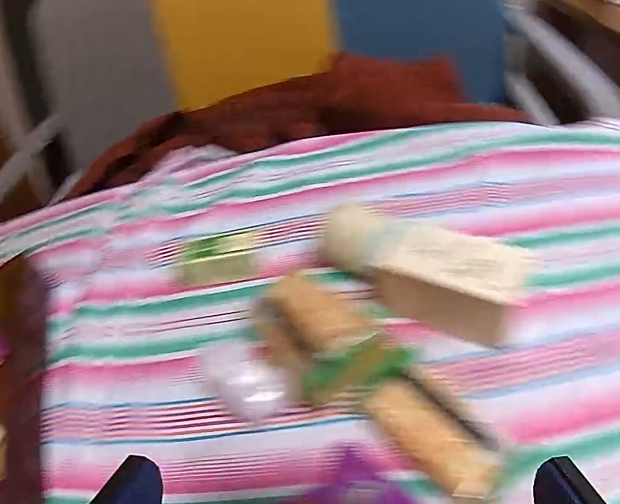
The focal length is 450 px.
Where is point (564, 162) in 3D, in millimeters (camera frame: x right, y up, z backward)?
(257, 102, -410)

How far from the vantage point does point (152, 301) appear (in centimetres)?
38.9

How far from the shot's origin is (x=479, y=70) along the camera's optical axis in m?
0.891

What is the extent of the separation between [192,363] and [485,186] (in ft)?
1.000

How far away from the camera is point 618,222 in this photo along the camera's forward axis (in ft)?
1.120

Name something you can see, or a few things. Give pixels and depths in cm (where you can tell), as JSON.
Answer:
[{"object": "clear bag", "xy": [250, 382]}, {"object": "tan box", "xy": [452, 279], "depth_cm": 27.7}, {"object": "green box", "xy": [217, 257], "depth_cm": 36.9}, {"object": "purple packet", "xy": [346, 503], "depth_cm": 20.9}]

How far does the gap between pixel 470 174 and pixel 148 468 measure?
1.318 ft

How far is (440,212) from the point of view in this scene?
39.4 centimetres

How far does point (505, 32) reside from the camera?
838 millimetres

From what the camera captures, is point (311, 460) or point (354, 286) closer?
point (311, 460)

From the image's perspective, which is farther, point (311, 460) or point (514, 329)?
point (514, 329)

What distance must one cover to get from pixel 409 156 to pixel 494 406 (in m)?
0.284

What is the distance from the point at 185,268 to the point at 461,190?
259 millimetres

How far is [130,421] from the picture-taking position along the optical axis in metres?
0.301

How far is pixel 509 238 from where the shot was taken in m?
0.355

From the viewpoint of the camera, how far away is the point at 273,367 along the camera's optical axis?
0.272 metres

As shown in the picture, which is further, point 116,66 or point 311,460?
point 116,66

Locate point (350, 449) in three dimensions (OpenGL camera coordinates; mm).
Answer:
(22, -113, -243)
